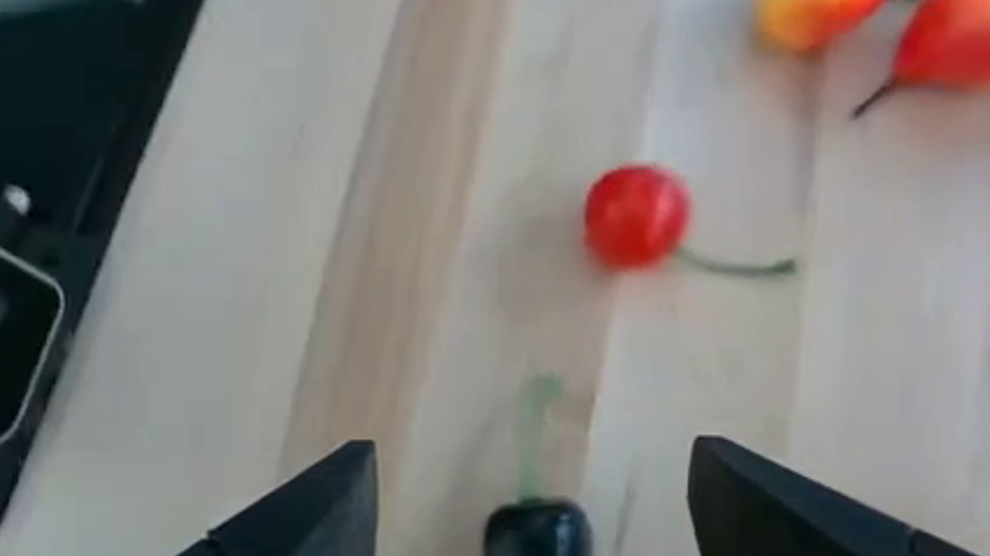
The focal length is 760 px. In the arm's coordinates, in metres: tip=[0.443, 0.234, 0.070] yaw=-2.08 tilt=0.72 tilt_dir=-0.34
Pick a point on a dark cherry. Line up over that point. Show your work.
Dark cherry: at (537, 531)
Going straight down, the gripper lands at: (569, 530)
Gap right in the image ≈ -0.007 m
Gap up in the image ≈ 0.000 m
Image right, in the arm's axes = (cos(yaw), sin(yaw)) = (cos(-2.08), sin(-2.08)) = (-0.487, -0.873)
Image up, in the arm's axes = (-sin(yaw), cos(yaw)) = (0.873, -0.487)
Move = gap right · image right + gap up · image up = -0.007 · (-0.487, -0.873) + 0.000 · (0.873, -0.487) = (0.003, 0.006) m
Target = tip + move = (0.443, 0.234) + (0.003, 0.006) = (0.446, 0.240) m
Distance to move = √(0.003² + 0.006²) = 0.007 m
Lined up before the move (within 0.02 m)? 0.007 < 0.02, so yes
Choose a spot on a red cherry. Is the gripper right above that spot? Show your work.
Red cherry: at (640, 196)
Going straight down, the gripper lands at: (569, 530)
Gap right in the image ≈ 0.019 m
Gap up in the image ≈ 0.076 m
Image right, in the arm's axes = (cos(yaw), sin(yaw)) = (cos(-2.08), sin(-2.08)) = (-0.487, -0.873)
Image up, in the arm's axes = (-sin(yaw), cos(yaw)) = (0.873, -0.487)
Move = gap right · image right + gap up · image up = 0.019 · (-0.487, -0.873) + 0.076 · (0.873, -0.487) = (0.057, -0.054) m
Target = tip + move = (0.443, 0.234) + (0.057, -0.054) = (0.500, 0.180) m
Distance to move = √(0.057² + (-0.054)²) = 0.079 m
Lined up (within 0.02 m)? 0.079 ≥ 0.02, so no
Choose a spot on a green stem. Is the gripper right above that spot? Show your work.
Green stem: at (740, 271)
Going straight down, the gripper lands at: (569, 530)
Gap right in the image ≈ 0.044 m
Gap up in the image ≈ 0.066 m
Image right, in the arm's axes = (cos(yaw), sin(yaw)) = (cos(-2.08), sin(-2.08)) = (-0.487, -0.873)
Image up, in the arm's axes = (-sin(yaw), cos(yaw)) = (0.873, -0.487)
Move = gap right · image right + gap up · image up = 0.044 · (-0.487, -0.873) + 0.066 · (0.873, -0.487) = (0.036, -0.071) m
Target = tip + move = (0.443, 0.234) + (0.036, -0.071) = (0.479, 0.163) m
Distance to move = √(0.036² + (-0.071)²) = 0.080 m
Lined up (within 0.02 m)? 0.080 ≥ 0.02, so no
